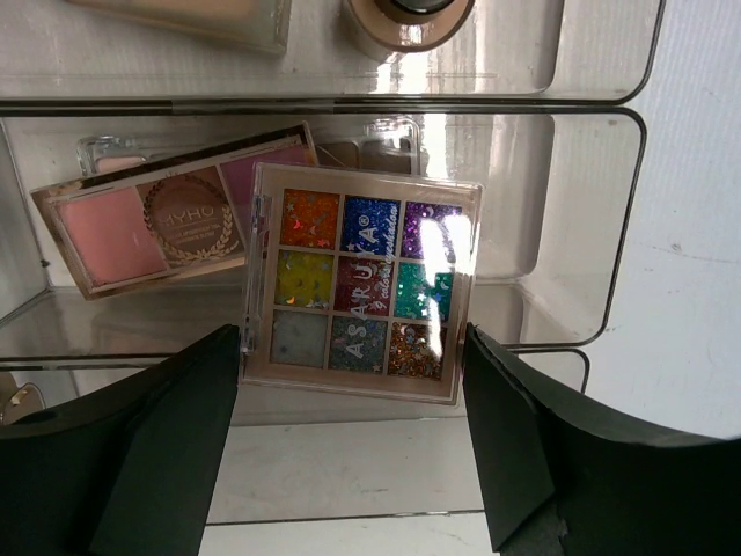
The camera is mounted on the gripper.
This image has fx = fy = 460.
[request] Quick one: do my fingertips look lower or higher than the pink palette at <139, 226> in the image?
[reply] lower
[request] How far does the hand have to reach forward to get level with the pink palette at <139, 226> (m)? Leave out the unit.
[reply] 0.044
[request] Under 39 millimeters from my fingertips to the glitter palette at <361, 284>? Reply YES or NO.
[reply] YES
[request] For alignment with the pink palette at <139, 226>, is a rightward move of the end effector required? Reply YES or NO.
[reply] NO
